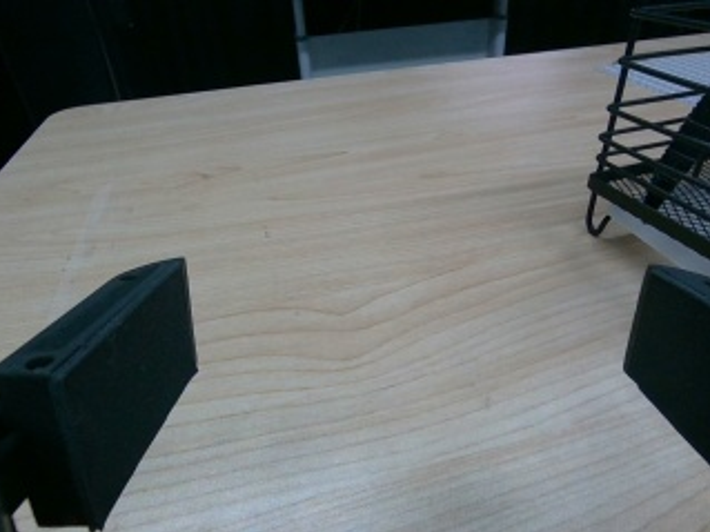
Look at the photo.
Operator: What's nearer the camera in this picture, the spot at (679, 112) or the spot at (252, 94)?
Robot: The spot at (679, 112).
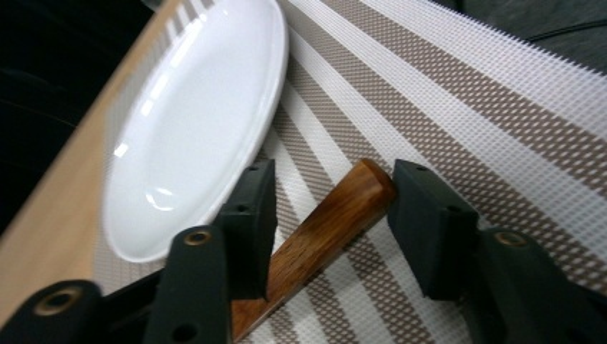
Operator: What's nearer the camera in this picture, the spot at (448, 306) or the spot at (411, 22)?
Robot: The spot at (448, 306).
